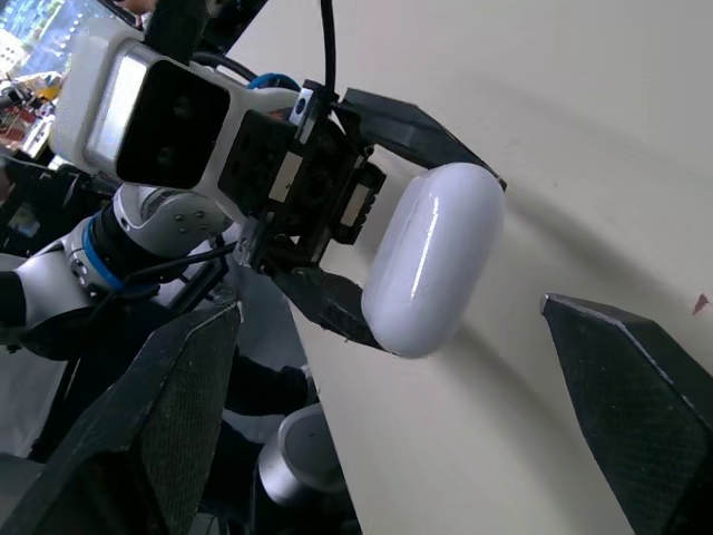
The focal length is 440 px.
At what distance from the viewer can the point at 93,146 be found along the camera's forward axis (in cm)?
13.2

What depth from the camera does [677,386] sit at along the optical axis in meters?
0.062

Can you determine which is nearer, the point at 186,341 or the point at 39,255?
the point at 186,341

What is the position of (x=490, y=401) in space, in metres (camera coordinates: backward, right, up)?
(-0.195, 0.060, -0.059)

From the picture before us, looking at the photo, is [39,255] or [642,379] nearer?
[642,379]

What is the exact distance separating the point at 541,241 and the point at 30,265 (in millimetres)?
342

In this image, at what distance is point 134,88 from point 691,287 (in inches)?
8.07

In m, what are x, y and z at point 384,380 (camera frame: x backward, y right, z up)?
(-0.239, 0.015, -0.061)

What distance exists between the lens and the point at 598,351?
80 mm

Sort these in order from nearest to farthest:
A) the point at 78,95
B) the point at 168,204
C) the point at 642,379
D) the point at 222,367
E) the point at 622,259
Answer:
the point at 642,379 < the point at 222,367 < the point at 78,95 < the point at 622,259 < the point at 168,204

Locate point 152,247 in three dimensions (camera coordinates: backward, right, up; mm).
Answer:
(-281, -134, 15)

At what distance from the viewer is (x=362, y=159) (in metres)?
0.184

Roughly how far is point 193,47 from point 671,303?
19.9 cm

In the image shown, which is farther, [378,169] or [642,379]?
[378,169]

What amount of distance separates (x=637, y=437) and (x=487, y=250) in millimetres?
46

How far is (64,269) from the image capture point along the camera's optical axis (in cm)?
30.7

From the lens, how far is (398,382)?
0.233 metres

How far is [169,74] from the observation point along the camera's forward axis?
0.133m

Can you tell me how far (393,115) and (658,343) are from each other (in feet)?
0.362

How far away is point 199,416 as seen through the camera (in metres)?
0.076

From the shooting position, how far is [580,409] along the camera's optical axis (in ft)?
0.285

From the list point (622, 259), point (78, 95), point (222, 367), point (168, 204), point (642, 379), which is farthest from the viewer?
point (168, 204)

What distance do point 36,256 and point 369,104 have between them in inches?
11.54
